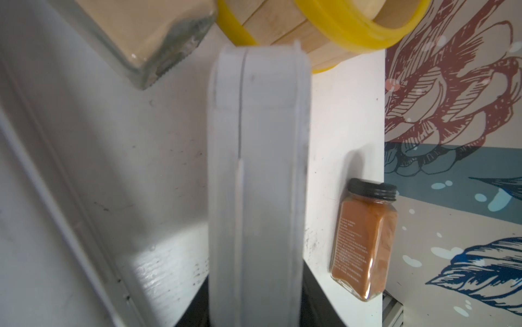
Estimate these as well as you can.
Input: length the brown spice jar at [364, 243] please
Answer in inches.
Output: 4.2 in
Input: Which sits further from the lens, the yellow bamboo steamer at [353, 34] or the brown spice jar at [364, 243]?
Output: The brown spice jar
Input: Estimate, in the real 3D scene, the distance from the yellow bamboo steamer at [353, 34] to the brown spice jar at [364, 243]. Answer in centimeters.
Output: 17.2 cm
